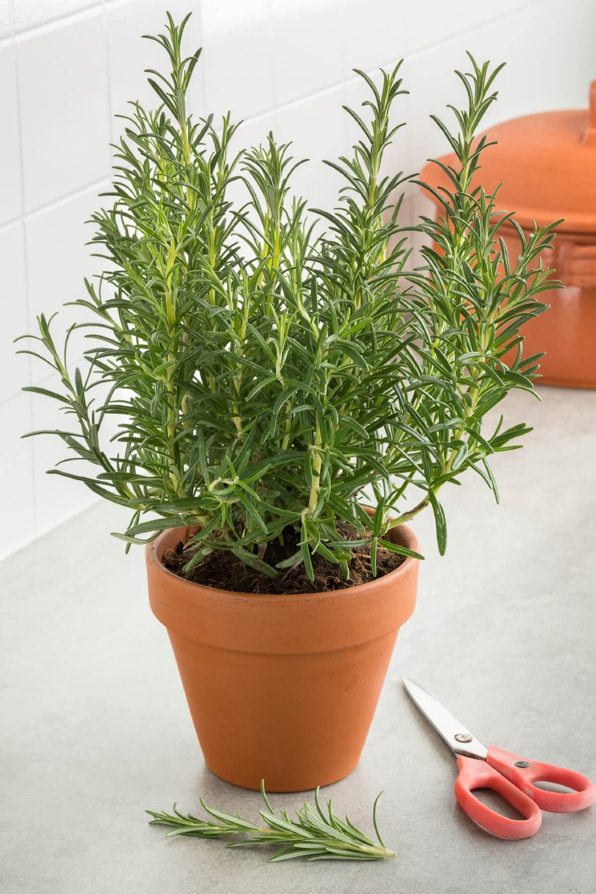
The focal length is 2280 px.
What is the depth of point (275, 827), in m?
1.196
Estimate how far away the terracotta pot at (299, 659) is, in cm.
120.9
